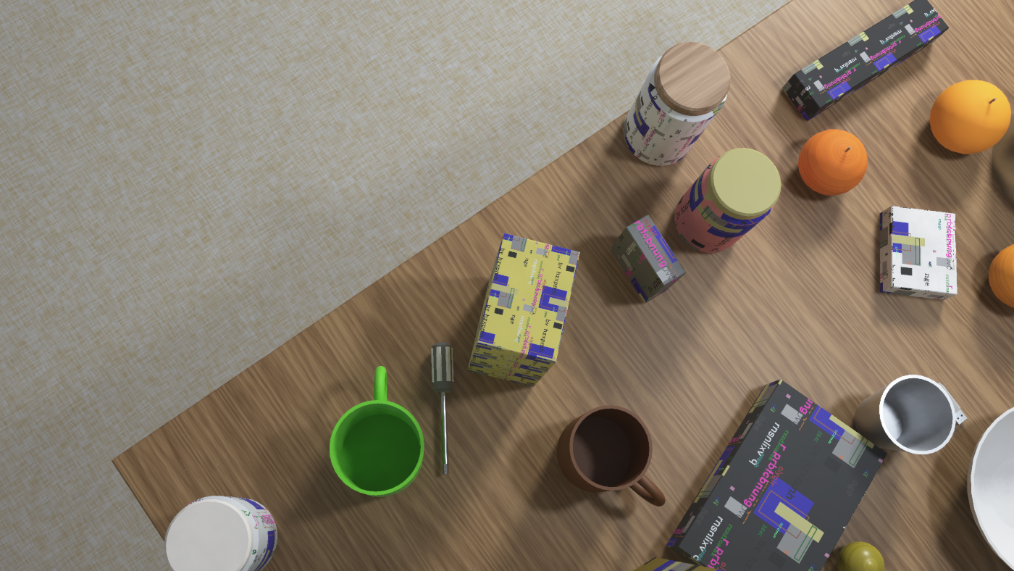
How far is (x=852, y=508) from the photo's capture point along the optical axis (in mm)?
895

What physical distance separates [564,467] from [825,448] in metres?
0.26

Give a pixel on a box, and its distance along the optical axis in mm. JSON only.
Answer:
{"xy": [647, 259], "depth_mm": 899}

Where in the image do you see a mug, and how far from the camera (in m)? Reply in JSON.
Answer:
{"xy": [608, 453], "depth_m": 0.926}

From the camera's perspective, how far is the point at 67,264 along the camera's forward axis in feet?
5.87

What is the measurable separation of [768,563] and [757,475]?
0.08 m

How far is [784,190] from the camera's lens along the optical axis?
101.5cm

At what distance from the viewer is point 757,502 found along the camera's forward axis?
0.89 m

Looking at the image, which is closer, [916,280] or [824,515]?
[824,515]

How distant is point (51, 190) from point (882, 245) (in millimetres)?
1539

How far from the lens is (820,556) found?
88.2 centimetres

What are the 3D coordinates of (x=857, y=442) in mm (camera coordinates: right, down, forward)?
(343, 154, 911)

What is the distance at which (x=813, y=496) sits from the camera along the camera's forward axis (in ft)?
2.94

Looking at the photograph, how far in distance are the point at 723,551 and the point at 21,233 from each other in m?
1.51

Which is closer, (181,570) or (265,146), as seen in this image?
(181,570)

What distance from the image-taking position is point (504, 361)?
83.9 centimetres

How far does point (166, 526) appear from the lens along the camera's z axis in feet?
2.87

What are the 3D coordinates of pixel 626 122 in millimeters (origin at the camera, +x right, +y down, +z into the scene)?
(127, -174, 994)
